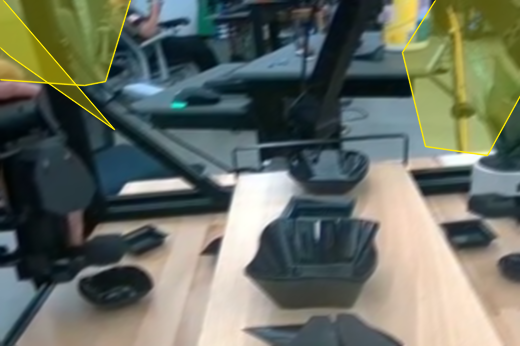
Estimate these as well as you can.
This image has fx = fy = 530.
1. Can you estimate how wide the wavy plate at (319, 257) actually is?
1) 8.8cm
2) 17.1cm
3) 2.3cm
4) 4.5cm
1)
